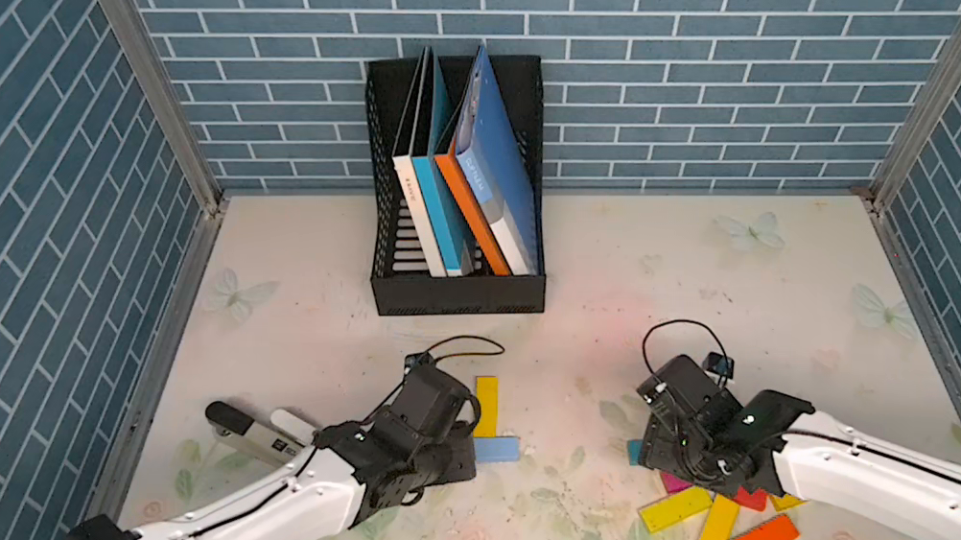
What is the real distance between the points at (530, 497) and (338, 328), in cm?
38.8
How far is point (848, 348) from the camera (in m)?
1.056
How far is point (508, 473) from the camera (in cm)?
91.5
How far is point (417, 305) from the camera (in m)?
1.057
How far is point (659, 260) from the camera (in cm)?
115.9
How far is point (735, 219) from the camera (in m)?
1.215
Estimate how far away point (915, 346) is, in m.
1.052
